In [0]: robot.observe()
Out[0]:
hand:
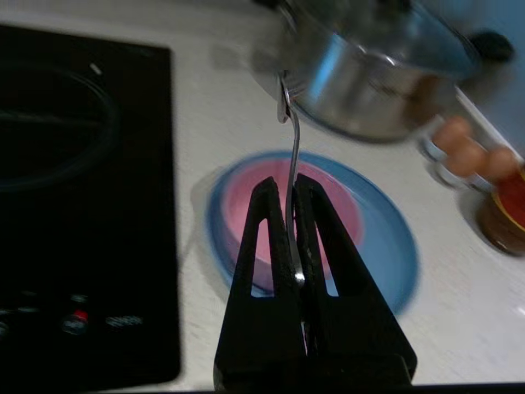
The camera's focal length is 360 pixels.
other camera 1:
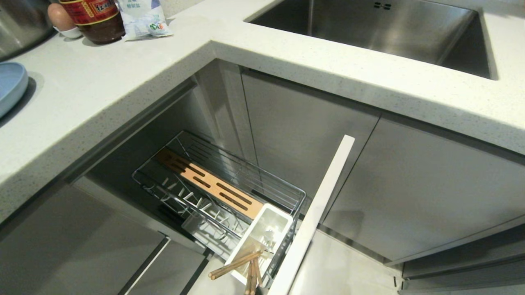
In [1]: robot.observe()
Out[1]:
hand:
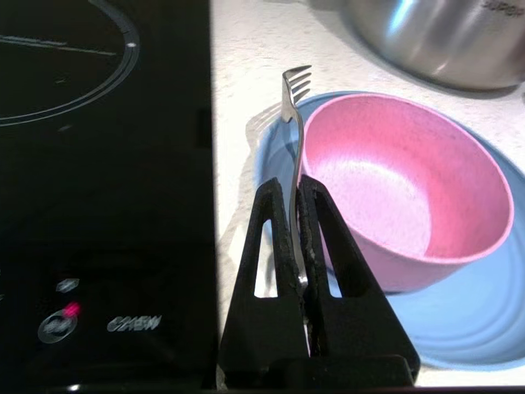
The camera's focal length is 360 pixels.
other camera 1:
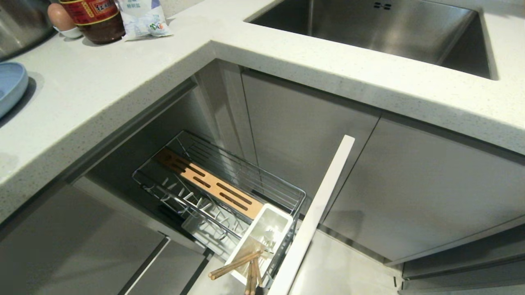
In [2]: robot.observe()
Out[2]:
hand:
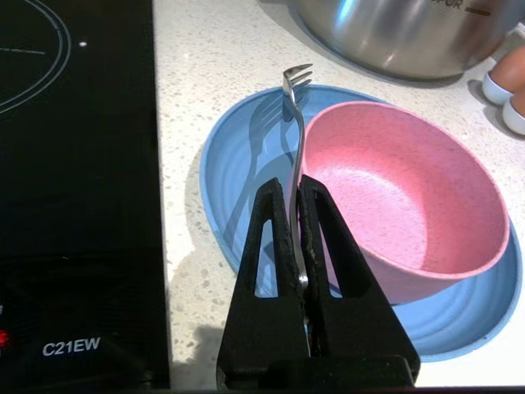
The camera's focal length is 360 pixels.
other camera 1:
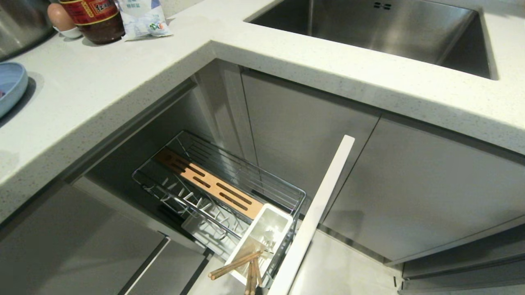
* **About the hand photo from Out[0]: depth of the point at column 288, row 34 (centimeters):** 47.7
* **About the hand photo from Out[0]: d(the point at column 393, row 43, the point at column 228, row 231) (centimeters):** 39.8
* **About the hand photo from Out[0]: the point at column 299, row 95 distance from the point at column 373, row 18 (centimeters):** 17.6
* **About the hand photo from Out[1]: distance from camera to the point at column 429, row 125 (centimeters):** 21.7
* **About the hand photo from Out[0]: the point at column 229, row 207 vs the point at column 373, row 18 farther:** point at column 373, row 18
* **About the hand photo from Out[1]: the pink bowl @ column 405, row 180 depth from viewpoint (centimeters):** 23.6
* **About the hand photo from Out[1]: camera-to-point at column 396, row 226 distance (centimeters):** 21.8
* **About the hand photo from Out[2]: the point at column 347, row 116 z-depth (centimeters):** 21.4
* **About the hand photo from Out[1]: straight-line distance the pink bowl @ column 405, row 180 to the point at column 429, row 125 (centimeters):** 3.9
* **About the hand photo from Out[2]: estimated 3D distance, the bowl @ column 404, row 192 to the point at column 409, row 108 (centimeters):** 15.5
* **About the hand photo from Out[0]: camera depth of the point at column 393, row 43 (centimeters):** 52.6
